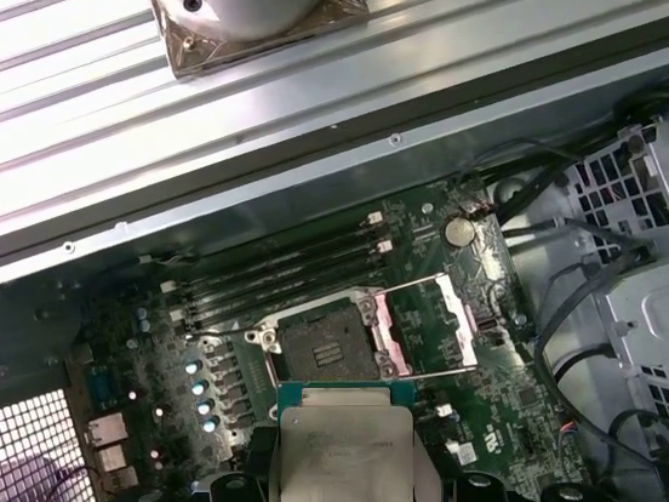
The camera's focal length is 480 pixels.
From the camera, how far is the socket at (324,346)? 13.0 in
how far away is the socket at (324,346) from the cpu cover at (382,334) 1.6 in
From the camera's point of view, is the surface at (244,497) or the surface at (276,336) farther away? the surface at (276,336)
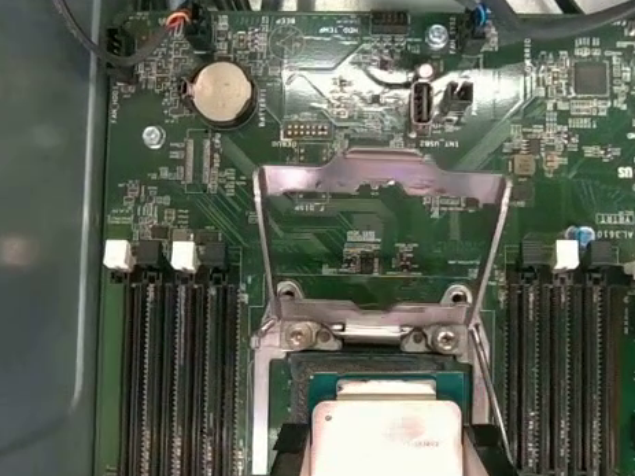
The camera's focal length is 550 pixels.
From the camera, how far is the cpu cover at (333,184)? 7.1 in
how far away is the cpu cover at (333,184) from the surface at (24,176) 3.5 in
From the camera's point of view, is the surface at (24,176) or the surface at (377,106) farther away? the surface at (377,106)
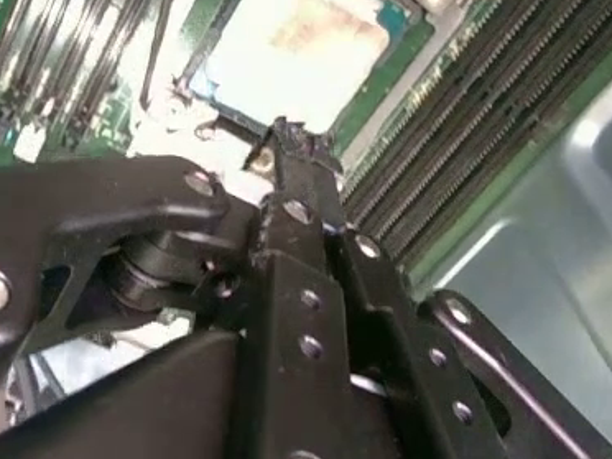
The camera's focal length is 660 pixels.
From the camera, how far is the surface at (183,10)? 7.2 in
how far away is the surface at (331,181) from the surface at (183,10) 2.9 in
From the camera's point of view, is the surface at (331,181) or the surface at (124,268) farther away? the surface at (331,181)
